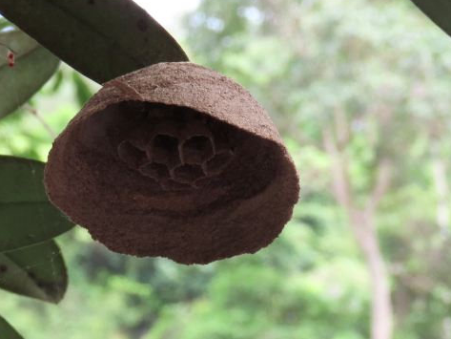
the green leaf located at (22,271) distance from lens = 8.6 inches
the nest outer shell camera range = 7.0 inches
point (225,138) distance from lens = 7.0 inches
